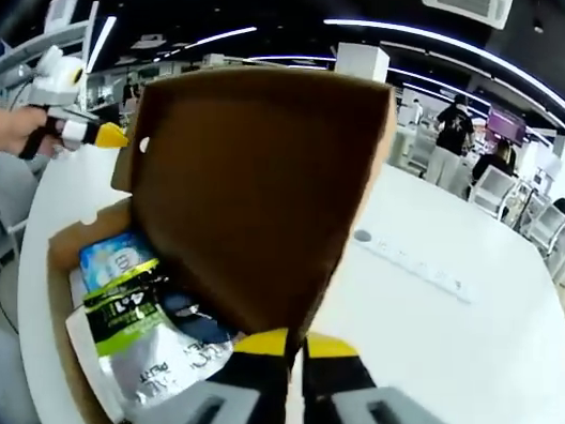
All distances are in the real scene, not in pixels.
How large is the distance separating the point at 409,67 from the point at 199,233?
692.7 cm

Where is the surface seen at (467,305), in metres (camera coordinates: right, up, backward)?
(0.308, -0.153, -0.258)

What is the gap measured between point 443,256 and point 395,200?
0.748ft

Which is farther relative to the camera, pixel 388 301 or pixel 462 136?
pixel 462 136

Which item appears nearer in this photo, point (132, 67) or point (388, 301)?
point (388, 301)

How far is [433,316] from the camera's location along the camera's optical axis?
246 mm

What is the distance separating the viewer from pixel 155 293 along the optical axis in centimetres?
18.7

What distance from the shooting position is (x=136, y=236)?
0.28 meters

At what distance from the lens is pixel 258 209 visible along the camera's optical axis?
0.465 feet

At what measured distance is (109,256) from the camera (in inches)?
9.42

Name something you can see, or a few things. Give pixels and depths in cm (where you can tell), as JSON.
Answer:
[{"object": "brown cardboard shoe box", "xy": [88, 378]}, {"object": "white table", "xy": [457, 335], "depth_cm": 21.2}, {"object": "green-and-black label", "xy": [121, 313], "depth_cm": 15.3}, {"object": "blue packet", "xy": [115, 259], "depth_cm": 23.7}]

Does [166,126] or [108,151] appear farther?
[108,151]

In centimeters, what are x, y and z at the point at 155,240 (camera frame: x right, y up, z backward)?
(-15.1, -3.1, -23.6)

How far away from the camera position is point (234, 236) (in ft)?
0.51

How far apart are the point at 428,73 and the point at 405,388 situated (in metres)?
6.95

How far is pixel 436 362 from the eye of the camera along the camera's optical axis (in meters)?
0.18

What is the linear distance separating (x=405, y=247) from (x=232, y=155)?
0.37m

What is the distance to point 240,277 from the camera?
0.15 meters
